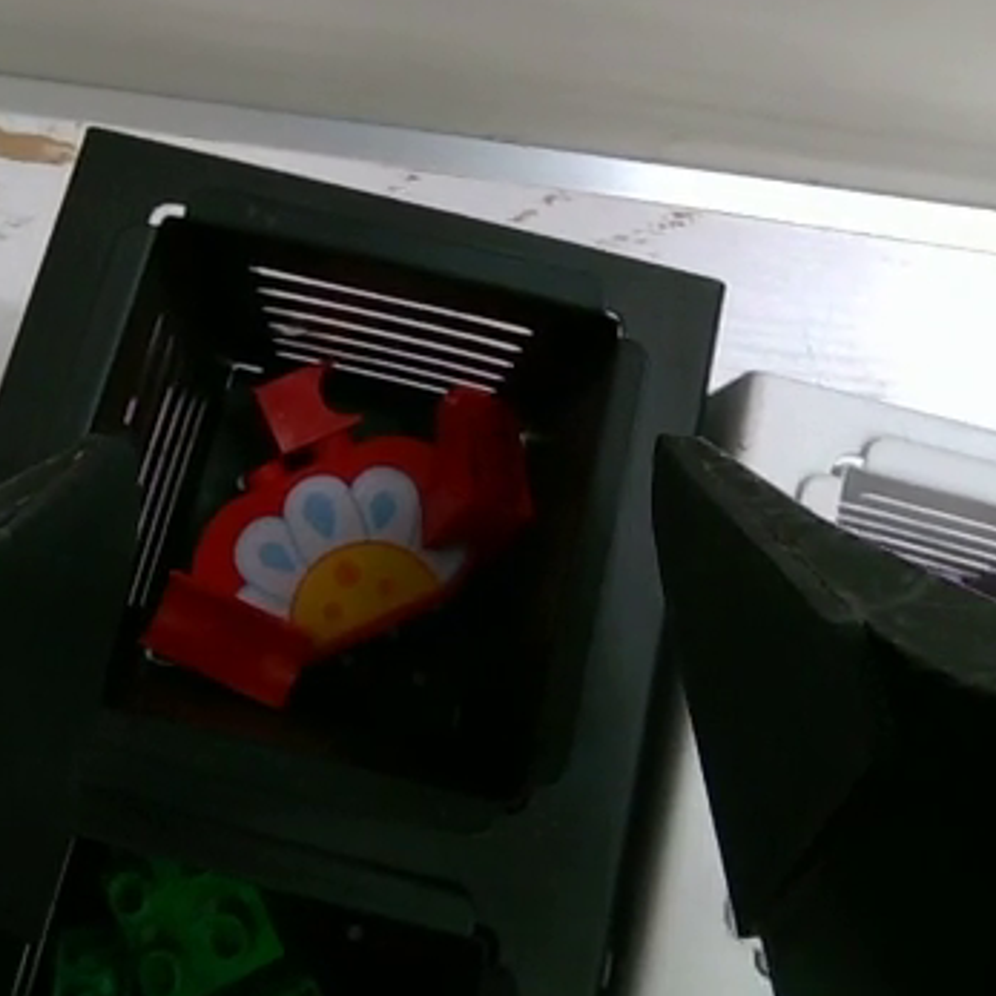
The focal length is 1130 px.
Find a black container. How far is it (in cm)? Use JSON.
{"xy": [443, 779], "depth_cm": 16.8}
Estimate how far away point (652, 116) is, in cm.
32.5
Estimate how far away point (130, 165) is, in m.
0.180
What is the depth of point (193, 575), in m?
0.235
